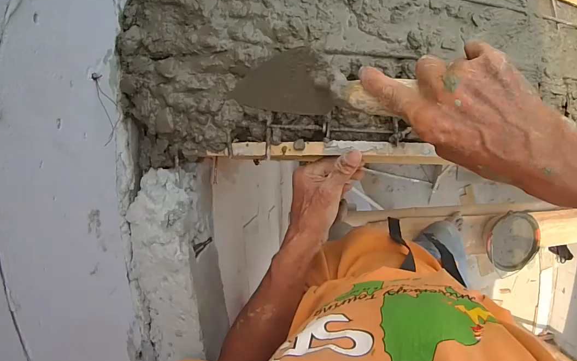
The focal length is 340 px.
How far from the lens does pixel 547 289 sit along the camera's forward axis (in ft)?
10.531

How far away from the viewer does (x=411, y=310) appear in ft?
0.843

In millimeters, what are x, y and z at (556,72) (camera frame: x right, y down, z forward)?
(350, -145, 323)

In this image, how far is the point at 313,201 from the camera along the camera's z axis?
0.378 metres

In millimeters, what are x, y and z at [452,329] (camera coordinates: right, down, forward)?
(121, 119, 219)

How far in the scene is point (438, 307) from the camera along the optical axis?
0.251 meters

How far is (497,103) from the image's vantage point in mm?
170

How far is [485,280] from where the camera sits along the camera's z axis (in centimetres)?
327.4

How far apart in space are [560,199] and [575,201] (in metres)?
0.011

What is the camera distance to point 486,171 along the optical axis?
18.8cm

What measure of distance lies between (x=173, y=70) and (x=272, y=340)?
337 mm

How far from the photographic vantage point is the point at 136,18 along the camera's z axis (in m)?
0.366

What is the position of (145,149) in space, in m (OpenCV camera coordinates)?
(-0.190, -0.037, 0.410)

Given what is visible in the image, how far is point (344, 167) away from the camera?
37.7 centimetres
